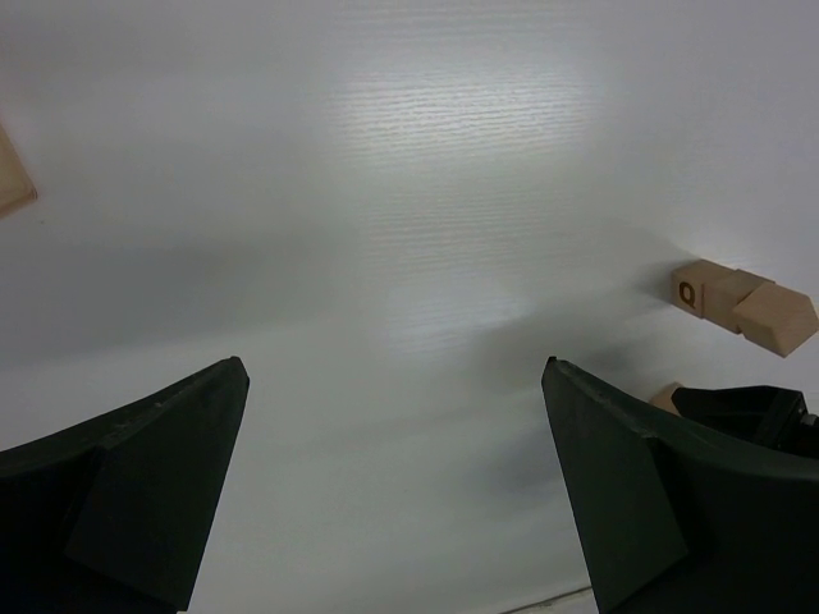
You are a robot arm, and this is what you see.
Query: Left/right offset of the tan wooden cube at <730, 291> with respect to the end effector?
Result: Right: 21.5cm
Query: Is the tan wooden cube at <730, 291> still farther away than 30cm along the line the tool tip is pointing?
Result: No
